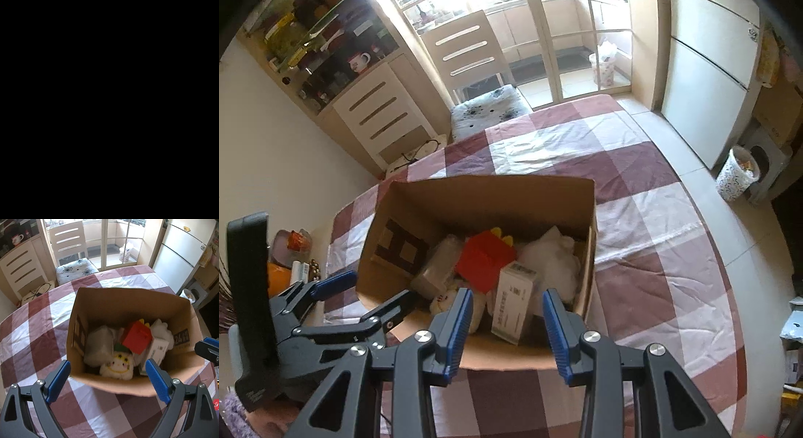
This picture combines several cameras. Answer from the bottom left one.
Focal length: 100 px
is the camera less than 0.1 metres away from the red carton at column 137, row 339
no
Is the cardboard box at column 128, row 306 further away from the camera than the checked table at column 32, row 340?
no
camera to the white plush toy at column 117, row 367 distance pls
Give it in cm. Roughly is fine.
Looks like 20 centimetres.
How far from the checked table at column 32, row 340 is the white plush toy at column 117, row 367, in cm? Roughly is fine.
approx 30 centimetres
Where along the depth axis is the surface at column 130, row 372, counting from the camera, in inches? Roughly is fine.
8 inches.
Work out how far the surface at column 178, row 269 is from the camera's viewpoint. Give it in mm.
About 974 millimetres from the camera.
